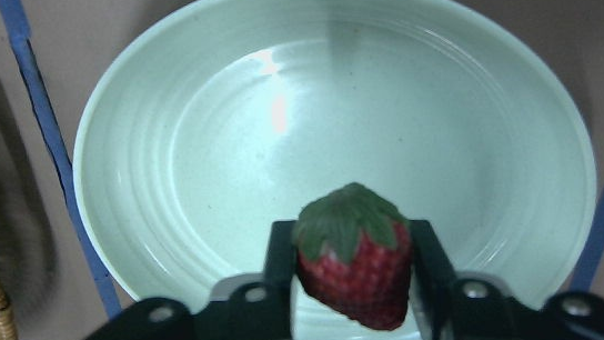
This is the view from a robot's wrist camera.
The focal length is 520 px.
Exercise: find the lateral displacement from the fingertips to the strawberry.
Answer: Left: 2 mm.
Report the depth value at the strawberry.
(A) 136 mm
(B) 77 mm
(C) 241 mm
Answer: (A)
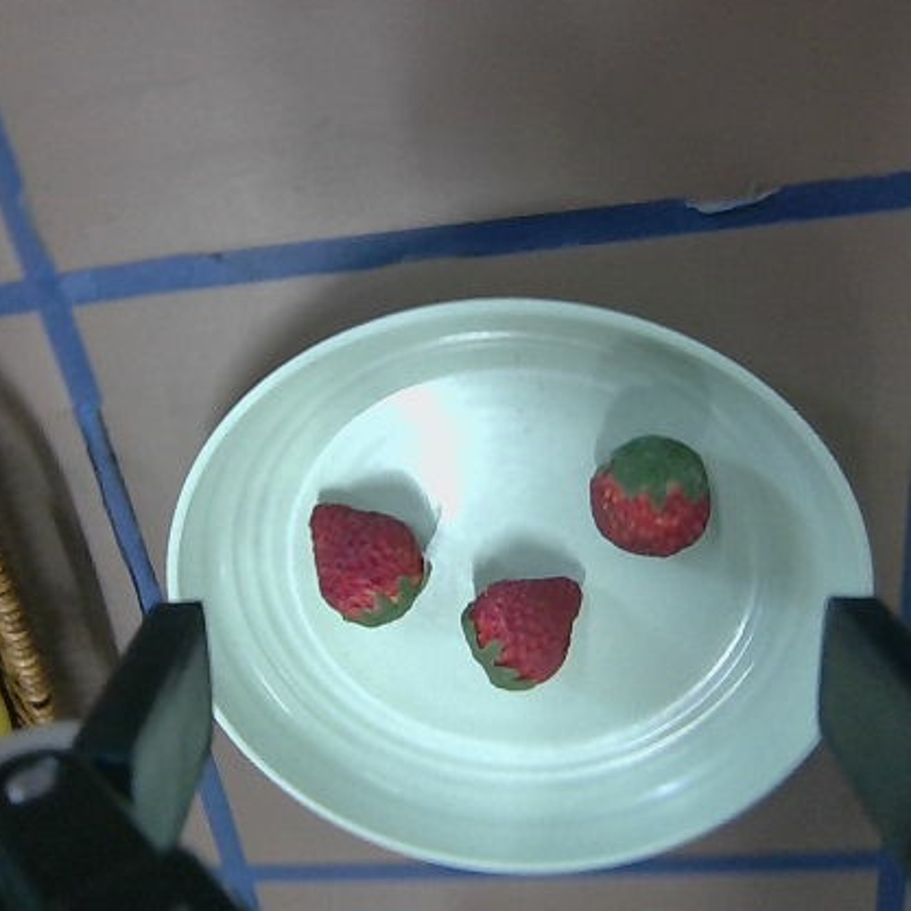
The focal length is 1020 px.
Exercise: find the lateral displacement from the fingertips to the strawberry located at (x=652, y=501).
(A) right: 40 mm
(B) left: 40 mm
Answer: (A)
Report the depth value at the strawberry located at (x=652, y=501).
(A) 260 mm
(B) 473 mm
Answer: (A)
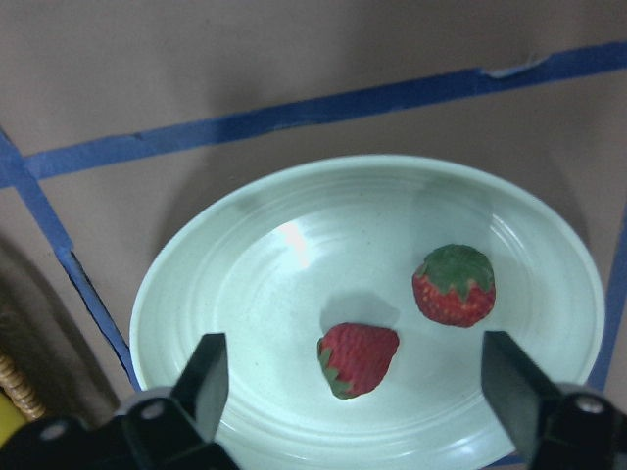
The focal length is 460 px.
Exercise: find the lateral displacement from the fingertips to the strawberry located at (x=356, y=352).
Answer: Right: 3 mm.
Report the depth value at the strawberry located at (x=356, y=352).
(A) 74 mm
(B) 199 mm
(C) 122 mm
Answer: (B)
